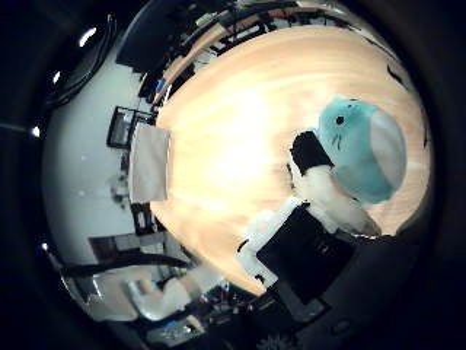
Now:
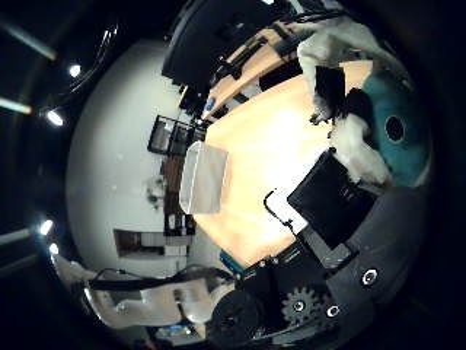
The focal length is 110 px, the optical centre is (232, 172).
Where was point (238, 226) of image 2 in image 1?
[183, 211]
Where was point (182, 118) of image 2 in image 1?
[142, 107]
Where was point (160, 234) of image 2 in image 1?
[133, 234]
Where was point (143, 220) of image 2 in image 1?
[112, 223]
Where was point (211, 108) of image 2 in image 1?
[161, 89]
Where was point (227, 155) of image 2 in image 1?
[171, 134]
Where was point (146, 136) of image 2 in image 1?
[105, 131]
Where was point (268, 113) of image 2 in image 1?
[207, 82]
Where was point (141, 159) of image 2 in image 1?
[104, 157]
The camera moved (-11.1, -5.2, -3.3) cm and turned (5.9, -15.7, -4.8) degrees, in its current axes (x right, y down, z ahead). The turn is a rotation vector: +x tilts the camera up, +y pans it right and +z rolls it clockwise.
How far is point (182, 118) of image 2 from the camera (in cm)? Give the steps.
Same point in image 1: (142, 107)
Lens distortion: too large to triangulate
Estimated depth ~ 271.9 cm
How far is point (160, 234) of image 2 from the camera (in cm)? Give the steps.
Same point in image 1: (133, 234)
Lens distortion: too large to triangulate
Estimated depth ~ 225.5 cm
